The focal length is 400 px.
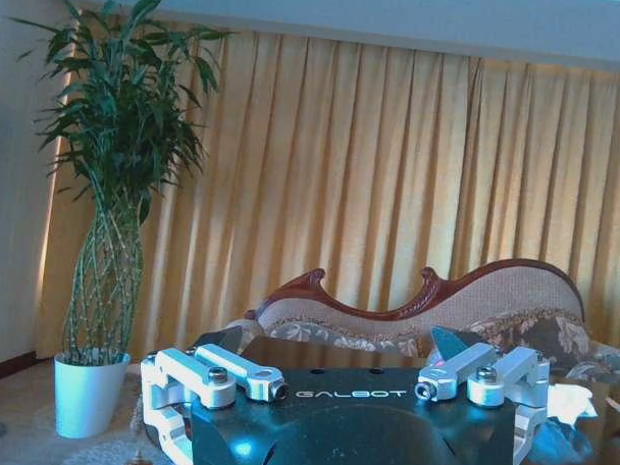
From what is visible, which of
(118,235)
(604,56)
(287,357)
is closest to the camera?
(287,357)

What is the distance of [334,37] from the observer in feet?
8.485

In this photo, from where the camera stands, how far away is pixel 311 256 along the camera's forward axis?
2.602 metres

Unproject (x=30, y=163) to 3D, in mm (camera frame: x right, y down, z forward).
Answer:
(-1686, -414, 2447)

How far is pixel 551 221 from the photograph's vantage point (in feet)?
8.443

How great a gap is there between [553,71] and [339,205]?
1.660 metres

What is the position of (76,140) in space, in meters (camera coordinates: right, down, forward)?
(-1.086, -0.430, 1.892)

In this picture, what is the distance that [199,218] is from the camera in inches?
103.89

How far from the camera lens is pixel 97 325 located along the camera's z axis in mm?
2029

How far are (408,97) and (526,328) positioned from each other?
1599 millimetres

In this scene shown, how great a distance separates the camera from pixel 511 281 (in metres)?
1.985

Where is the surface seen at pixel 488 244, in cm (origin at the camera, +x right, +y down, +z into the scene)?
(117.1, 7.7, 259.9)

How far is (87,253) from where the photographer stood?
1.913 meters

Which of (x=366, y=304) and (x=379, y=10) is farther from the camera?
(x=366, y=304)

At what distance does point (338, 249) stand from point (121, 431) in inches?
60.74

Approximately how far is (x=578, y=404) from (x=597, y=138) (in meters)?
2.625

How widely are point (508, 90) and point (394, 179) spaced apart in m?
0.963

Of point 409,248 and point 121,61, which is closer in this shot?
point 121,61

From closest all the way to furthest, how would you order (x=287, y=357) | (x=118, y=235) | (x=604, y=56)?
(x=287, y=357), (x=118, y=235), (x=604, y=56)

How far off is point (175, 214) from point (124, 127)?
84.8 cm

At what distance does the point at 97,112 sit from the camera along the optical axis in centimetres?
184.3

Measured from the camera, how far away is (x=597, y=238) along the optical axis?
2547mm

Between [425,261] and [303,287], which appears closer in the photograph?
[303,287]
